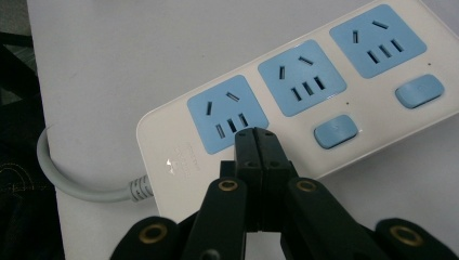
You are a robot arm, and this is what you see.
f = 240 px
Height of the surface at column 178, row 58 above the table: 0 cm
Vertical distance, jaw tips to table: 3 cm
